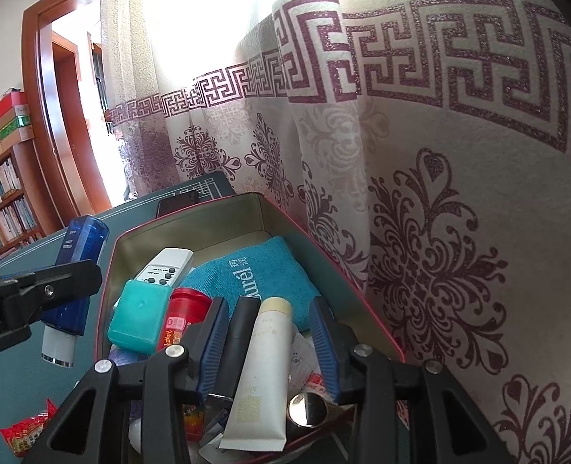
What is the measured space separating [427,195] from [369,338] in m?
0.092

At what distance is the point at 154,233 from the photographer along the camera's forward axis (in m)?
0.253

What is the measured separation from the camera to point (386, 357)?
7.4 cm

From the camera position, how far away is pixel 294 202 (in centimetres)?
26.1

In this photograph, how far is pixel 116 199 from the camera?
2.379 metres

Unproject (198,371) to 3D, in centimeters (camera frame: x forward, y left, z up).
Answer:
(6.9, 2.8, -4.6)

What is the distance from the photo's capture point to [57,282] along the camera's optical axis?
0.227 ft

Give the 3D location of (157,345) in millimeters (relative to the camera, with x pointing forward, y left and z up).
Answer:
(119, 74, -66)

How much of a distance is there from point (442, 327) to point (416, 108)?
0.380 feet

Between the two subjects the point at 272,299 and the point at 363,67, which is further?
the point at 272,299

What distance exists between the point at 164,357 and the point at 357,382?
0.065 m

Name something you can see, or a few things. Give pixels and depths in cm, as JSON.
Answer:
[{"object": "cream tube", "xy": [263, 372], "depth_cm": 11.2}, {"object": "box", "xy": [116, 256], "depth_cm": 21.0}, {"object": "black tube", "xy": [239, 344], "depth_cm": 13.8}]

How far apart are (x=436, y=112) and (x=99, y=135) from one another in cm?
307.5

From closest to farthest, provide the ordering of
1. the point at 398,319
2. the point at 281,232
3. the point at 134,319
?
1. the point at 134,319
2. the point at 398,319
3. the point at 281,232

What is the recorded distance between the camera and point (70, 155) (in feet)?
3.670

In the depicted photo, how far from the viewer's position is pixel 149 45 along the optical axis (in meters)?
0.363

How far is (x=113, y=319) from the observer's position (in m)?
0.126

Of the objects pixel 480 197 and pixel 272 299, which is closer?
pixel 480 197
